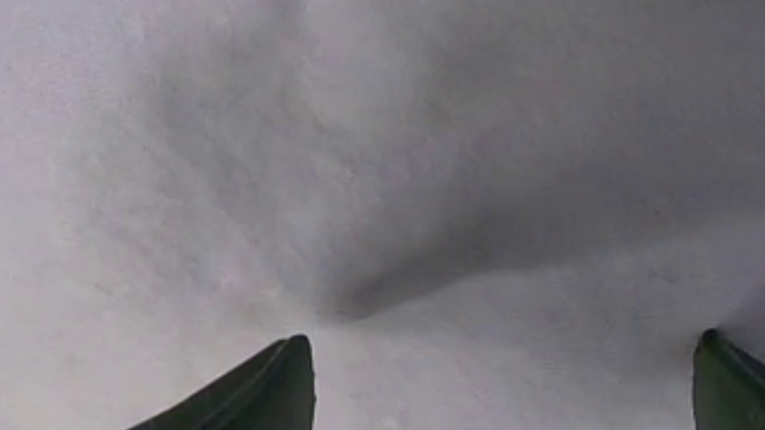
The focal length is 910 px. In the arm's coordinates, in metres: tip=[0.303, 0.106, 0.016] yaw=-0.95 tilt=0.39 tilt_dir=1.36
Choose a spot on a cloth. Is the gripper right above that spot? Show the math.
Cloth: pixel (495, 40)
Going straight down, the gripper lands at: (516, 327)
Offset right in the picture ~ -0.002 m
Offset up in the picture ~ 0.052 m
Picture right, in the arm's axes = (cos(yaw), sin(yaw)) = (cos(-0.95), sin(-0.95)) = (0.582, -0.813)
Picture up, in the arm's axes = (-sin(yaw), cos(yaw)) = (0.813, 0.582)
Move = offset right * picture right + offset up * picture up = -0.002 * (0.582, -0.813) + 0.052 * (0.813, 0.582) = (0.041, 0.032) m
Target = tip + move = (0.303, 0.106) + (0.041, 0.032) = (0.344, 0.138) m
Distance to move = sqrt(0.041**2 + 0.032**2) = 0.052 m
Lined up (within 0.02 m)? 0.052 >= 0.02, so no
